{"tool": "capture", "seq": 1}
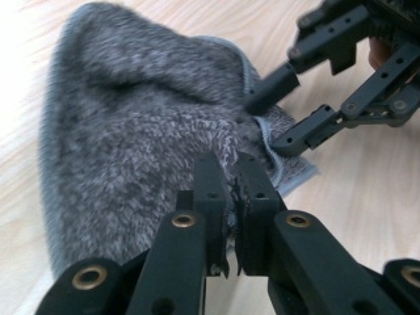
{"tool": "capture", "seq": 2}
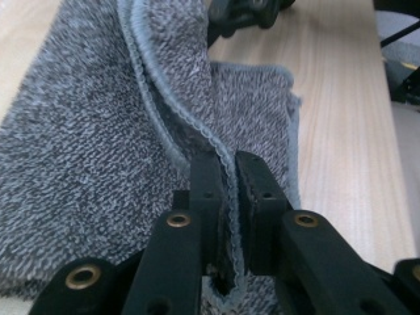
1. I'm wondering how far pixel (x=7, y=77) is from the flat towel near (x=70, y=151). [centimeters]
Approximately 8.9 centimeters.
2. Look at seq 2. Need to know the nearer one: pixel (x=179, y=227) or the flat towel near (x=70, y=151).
Pixel (x=179, y=227).
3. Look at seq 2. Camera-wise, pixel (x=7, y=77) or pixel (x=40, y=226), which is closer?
Pixel (x=40, y=226).
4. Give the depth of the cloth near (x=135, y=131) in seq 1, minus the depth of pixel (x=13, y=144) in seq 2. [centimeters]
4.9 centimeters.
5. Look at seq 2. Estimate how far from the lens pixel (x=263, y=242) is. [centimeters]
Approximately 7.7 centimeters.
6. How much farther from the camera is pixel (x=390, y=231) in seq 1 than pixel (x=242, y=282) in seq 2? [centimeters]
9.5 centimeters.
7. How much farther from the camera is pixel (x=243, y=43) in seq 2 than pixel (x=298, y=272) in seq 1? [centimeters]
15.7 centimeters.
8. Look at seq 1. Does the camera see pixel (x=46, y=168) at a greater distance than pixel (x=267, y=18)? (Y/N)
N.
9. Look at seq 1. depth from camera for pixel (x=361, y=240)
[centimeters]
Approximately 17.6 centimeters.
